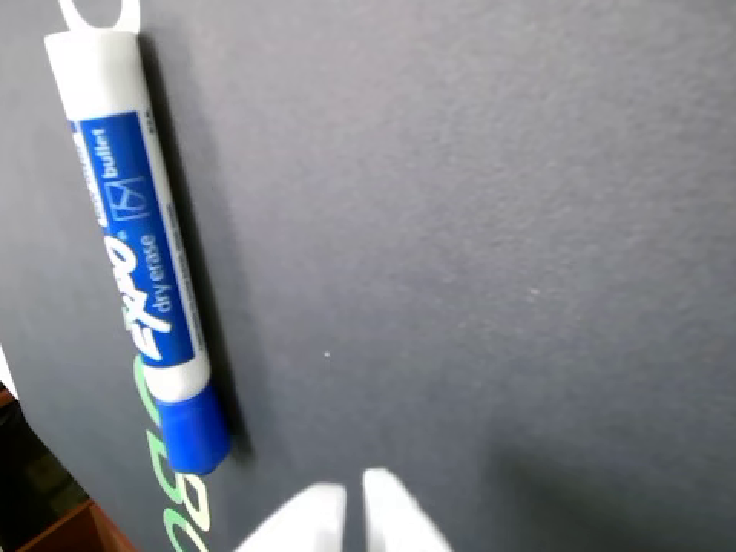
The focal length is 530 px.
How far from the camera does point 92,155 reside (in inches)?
4.50

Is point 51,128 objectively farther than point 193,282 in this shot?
Yes

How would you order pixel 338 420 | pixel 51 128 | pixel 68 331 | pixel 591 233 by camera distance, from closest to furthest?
pixel 591 233 < pixel 338 420 < pixel 51 128 < pixel 68 331

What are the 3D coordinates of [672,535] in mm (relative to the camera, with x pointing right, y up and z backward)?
(45, -38, -84)

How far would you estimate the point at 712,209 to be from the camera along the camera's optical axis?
6.4 centimetres

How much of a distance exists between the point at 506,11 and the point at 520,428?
0.065m

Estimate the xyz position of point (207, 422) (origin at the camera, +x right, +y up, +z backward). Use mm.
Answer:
(-45, -41, -148)

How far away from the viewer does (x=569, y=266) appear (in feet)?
0.251

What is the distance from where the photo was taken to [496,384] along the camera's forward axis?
0.093 m

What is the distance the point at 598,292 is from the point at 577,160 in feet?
0.061

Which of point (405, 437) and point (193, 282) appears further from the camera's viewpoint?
point (193, 282)

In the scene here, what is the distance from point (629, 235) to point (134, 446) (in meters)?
0.226

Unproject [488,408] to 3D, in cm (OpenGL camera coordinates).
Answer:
(2.1, -2.3, -9.6)

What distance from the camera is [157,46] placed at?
4.49 inches

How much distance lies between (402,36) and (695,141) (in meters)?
0.041

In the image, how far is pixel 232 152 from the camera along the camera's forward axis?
11.2 cm

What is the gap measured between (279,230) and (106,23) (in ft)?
0.226

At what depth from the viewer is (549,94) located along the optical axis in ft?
0.226

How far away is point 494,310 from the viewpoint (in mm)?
87

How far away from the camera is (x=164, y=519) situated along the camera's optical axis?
0.242 meters

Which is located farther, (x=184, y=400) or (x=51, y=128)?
(x=51, y=128)

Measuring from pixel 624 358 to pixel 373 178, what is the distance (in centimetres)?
4.7

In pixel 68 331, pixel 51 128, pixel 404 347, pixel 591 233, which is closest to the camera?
pixel 591 233
